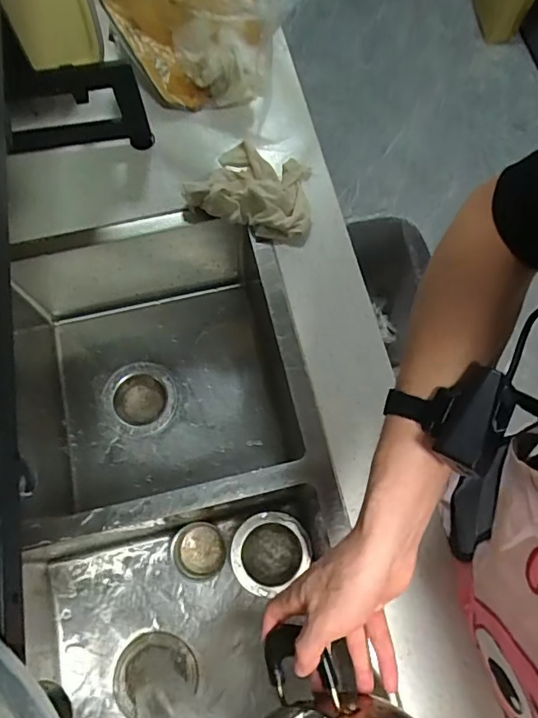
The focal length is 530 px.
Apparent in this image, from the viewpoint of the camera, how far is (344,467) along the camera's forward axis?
1.938 feet

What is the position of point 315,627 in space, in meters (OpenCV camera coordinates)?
(0.033, 0.191, 0.375)

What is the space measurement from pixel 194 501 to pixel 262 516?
0.171 metres

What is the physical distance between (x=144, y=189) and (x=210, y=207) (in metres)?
0.092

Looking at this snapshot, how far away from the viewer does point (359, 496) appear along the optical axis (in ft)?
1.909

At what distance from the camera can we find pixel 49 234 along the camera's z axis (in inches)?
26.40

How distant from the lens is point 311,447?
59.4 cm

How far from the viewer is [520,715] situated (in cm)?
42.6

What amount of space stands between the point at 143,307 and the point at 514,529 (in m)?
0.603

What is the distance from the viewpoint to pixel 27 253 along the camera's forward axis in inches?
25.50

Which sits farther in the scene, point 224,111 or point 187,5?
point 224,111

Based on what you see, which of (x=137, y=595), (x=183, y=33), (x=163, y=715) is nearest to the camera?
(x=163, y=715)

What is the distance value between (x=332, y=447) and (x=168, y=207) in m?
0.359

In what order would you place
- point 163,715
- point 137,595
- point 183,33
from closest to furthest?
1. point 163,715
2. point 183,33
3. point 137,595

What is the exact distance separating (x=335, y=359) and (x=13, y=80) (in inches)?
18.88

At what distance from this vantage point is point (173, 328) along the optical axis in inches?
31.82

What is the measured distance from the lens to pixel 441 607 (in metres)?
0.547

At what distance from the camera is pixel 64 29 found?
22.97 inches

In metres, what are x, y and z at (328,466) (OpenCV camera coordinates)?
(0.067, 0.121, 0.590)

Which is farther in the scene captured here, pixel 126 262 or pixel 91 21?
pixel 126 262

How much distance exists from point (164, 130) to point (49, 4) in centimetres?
19.0

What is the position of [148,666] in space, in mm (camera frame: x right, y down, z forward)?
(-159, 405, 693)

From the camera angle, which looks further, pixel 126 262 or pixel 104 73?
pixel 126 262
